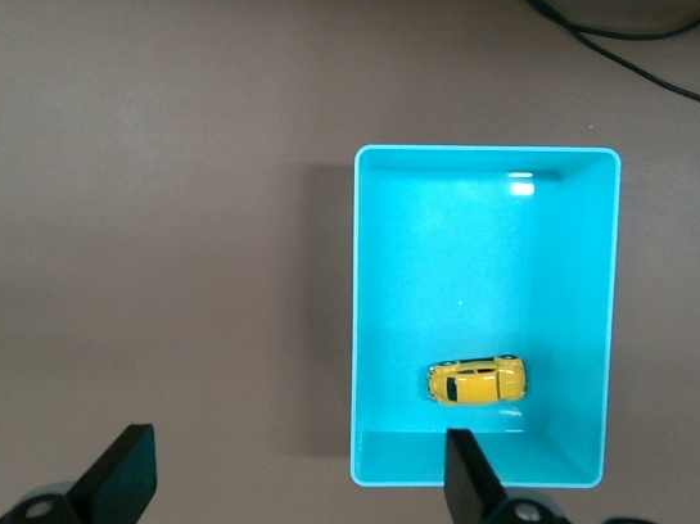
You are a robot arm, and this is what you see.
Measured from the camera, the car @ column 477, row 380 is 0.539 m away.
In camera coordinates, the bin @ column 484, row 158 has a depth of 0.483 m.
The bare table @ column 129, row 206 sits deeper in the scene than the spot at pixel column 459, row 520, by 0.416 m.
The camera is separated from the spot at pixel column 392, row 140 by 0.547 m.
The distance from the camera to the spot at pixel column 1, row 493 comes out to 0.571 m.
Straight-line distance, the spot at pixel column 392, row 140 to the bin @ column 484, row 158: 0.110 m.
